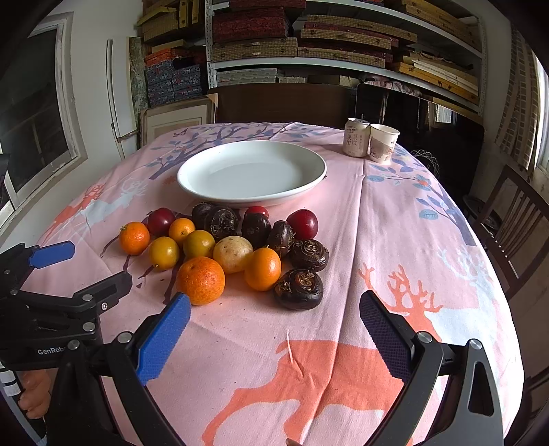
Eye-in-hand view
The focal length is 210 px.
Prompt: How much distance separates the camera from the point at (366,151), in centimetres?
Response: 45.7 centimetres or so.

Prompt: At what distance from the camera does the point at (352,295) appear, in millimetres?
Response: It's roughly 192 millimetres from the lens.

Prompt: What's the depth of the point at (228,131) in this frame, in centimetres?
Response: I'd say 61.7 centimetres.

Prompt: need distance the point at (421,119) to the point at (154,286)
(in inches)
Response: ~55.5 inches

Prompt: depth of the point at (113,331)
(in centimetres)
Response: The point at (113,331) sits about 14.7 centimetres away.

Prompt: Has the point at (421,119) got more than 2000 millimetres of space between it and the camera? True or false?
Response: False.

